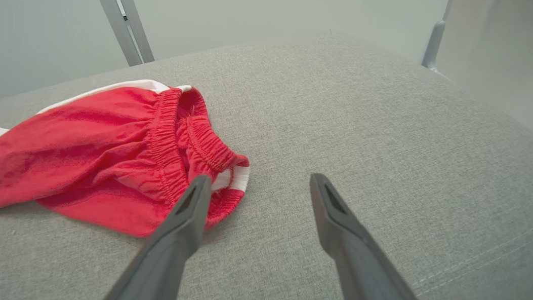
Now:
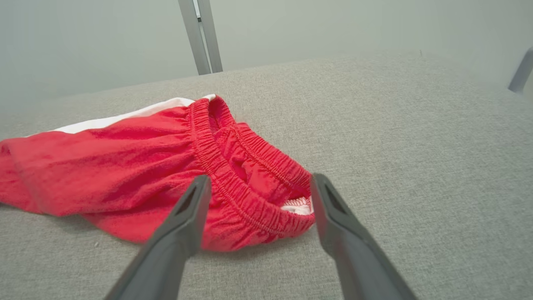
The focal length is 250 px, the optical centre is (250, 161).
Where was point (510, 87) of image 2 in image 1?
[423, 63]
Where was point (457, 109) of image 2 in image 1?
[352, 75]
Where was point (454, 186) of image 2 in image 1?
[340, 136]
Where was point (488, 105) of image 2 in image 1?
[378, 69]
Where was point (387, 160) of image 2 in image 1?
[288, 122]
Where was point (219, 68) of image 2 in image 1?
[150, 60]
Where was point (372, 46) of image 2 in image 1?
[298, 32]
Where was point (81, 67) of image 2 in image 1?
[0, 73]
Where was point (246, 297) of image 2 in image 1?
hidden
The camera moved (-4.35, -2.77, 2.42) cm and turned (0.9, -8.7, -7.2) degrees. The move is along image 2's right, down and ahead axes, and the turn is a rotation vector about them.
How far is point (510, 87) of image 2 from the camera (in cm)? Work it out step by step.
Same point in image 1: (423, 63)
Lens distortion: too large to triangulate
Depth ≈ 83.3 cm
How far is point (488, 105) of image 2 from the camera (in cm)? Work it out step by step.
Same point in image 1: (378, 69)
Lens distortion: too large to triangulate
Depth ≈ 28.1 cm
